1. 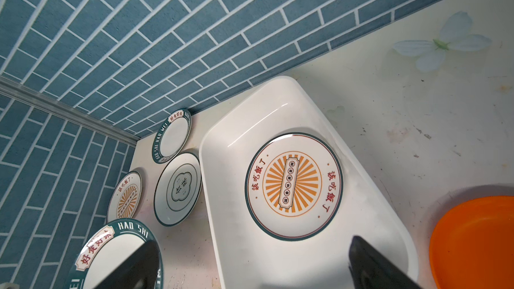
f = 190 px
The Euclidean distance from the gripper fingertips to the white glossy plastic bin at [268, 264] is 28.2 cm.
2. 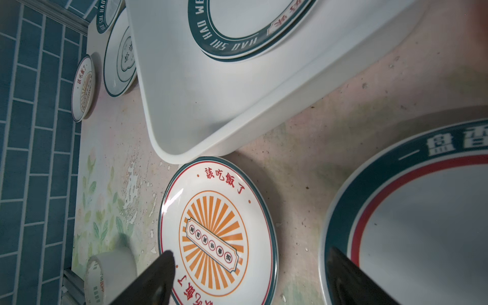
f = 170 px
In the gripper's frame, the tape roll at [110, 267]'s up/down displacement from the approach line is 18.6 cm down.
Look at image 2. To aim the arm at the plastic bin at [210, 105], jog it 4.7 cm left and 4.5 cm up.
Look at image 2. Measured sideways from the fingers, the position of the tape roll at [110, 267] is 22.4 cm left.
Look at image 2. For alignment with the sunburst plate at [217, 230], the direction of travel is left.
